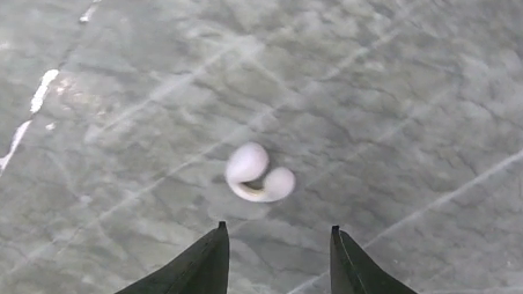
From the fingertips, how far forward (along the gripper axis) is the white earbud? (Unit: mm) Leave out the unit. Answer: 45
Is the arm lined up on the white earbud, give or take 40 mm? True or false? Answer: true
